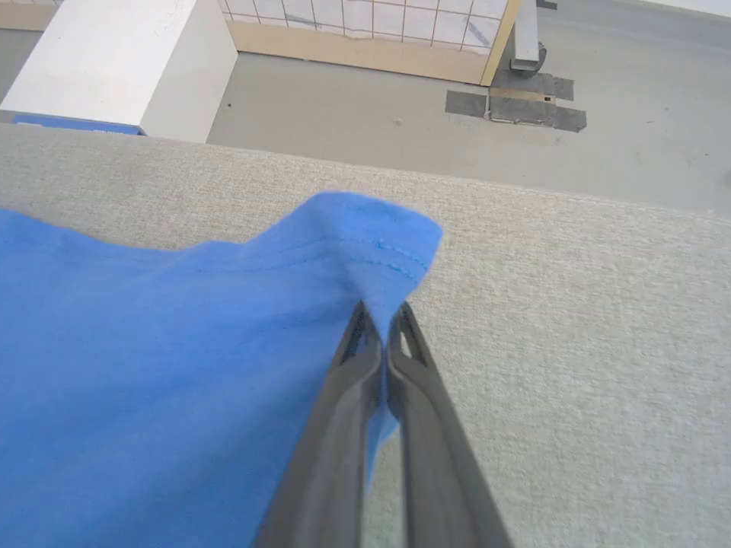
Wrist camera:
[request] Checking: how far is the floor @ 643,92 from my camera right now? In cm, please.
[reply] The depth of the floor @ 643,92 is 66.8 cm.
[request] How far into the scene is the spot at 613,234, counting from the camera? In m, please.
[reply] The spot at 613,234 appears at a camera distance of 0.214 m.
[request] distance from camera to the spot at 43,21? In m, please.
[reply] Measured from the camera, the spot at 43,21 is 0.701 m away.
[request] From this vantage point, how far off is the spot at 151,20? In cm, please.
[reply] The spot at 151,20 lies at roughly 54.4 cm from the camera.
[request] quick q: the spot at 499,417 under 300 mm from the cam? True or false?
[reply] True.
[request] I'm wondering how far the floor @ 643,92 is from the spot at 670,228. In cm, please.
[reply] A straight line from the spot at 670,228 to the floor @ 643,92 would be 63.6 cm long.
